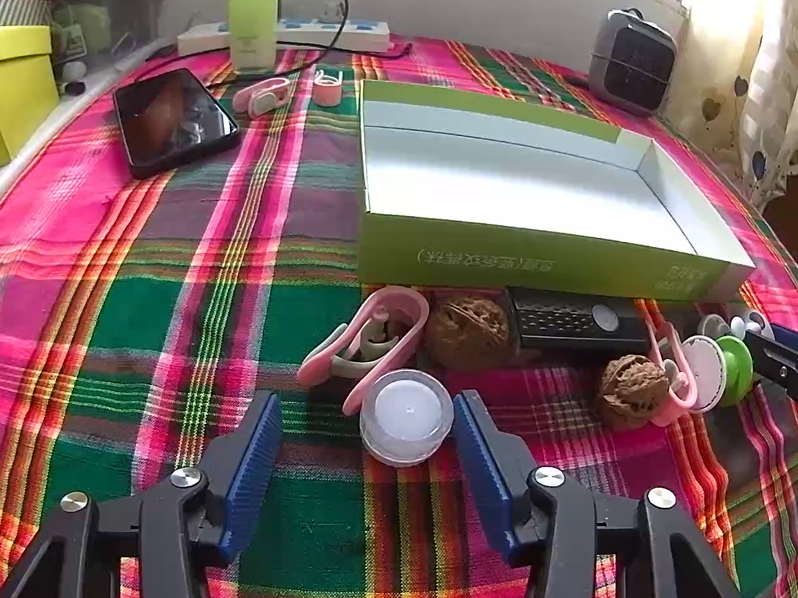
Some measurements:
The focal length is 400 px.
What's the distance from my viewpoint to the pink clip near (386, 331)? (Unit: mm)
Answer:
I'd estimate 136 mm.
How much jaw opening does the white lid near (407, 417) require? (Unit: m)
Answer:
About 0.027 m, judging by the image.
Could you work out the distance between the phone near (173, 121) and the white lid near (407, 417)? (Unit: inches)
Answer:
That's roughly 9.6 in.
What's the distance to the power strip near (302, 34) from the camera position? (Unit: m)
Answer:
Roughly 0.373 m from the viewpoint.
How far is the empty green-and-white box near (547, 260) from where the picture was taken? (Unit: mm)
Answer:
Looks like 150 mm.
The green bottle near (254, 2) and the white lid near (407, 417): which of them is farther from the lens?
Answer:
That's the green bottle.
